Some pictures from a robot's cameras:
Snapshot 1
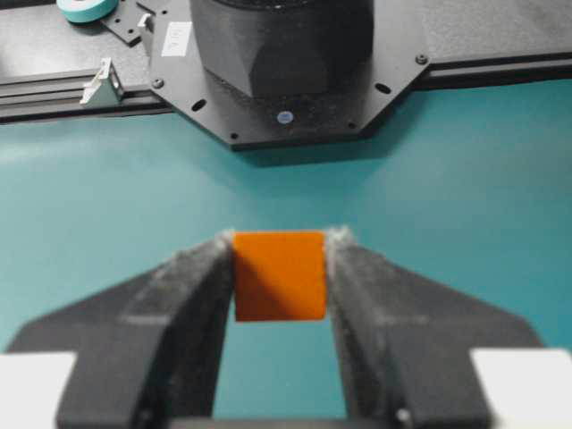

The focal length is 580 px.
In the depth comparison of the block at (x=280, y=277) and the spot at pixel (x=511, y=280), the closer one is the block at (x=280, y=277).
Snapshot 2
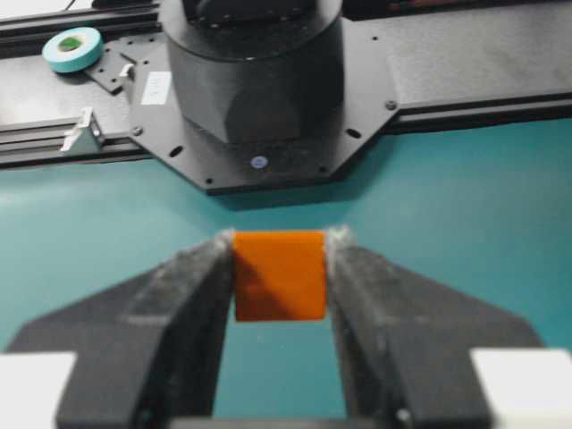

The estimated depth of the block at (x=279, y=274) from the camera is 15.6 centimetres.
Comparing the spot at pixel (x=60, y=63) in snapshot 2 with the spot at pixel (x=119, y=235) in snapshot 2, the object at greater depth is the spot at pixel (x=60, y=63) in snapshot 2.
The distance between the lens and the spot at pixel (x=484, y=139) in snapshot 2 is 44.2 centimetres.
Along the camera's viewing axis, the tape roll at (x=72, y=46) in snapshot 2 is 54.5 centimetres out.
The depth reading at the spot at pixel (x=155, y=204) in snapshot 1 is 39.8 centimetres.
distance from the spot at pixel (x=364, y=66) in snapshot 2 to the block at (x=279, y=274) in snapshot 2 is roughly 34.8 centimetres
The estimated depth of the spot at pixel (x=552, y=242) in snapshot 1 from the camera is 35.5 centimetres.
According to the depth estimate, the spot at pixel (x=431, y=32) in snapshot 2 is 53.6 centimetres from the camera.
